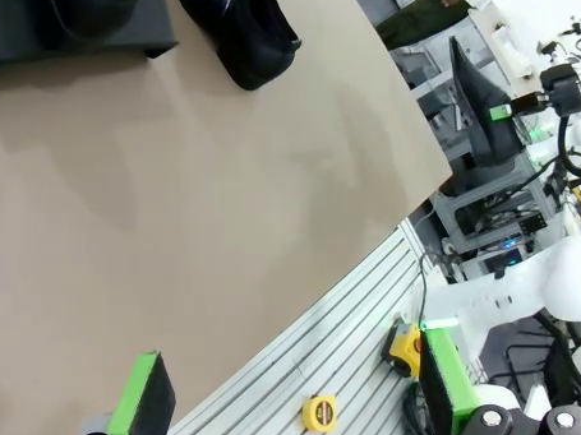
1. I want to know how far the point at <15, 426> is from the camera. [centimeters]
roughly 30.6 centimeters
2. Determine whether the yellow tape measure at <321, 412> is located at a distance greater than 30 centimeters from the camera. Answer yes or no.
yes
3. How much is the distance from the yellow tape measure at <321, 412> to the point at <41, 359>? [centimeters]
roughly 47.6 centimeters
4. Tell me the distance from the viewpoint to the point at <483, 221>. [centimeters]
roughly 274.4 centimeters
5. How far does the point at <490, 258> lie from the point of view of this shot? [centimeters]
roughly 282.9 centimeters
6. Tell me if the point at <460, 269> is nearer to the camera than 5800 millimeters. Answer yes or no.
yes
